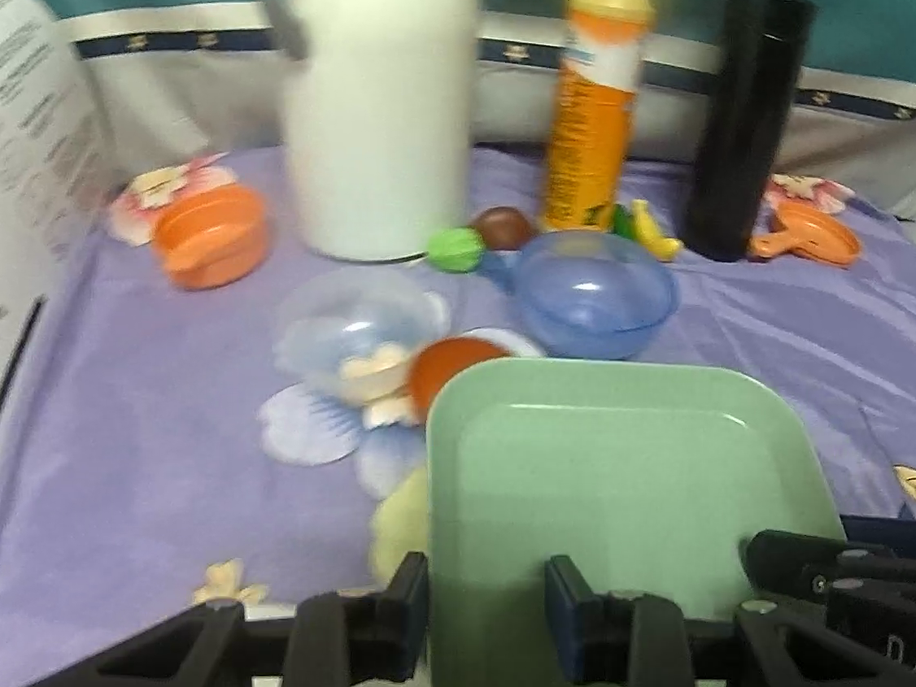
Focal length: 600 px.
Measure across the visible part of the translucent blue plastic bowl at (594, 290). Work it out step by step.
Real span ~ 10.6 cm
Opposite edges: (509, 295), (678, 295)
Span in pixels = 678 - 509 = 169 px
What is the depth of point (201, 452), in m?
0.31
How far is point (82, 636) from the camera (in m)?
0.24
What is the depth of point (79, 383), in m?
0.33
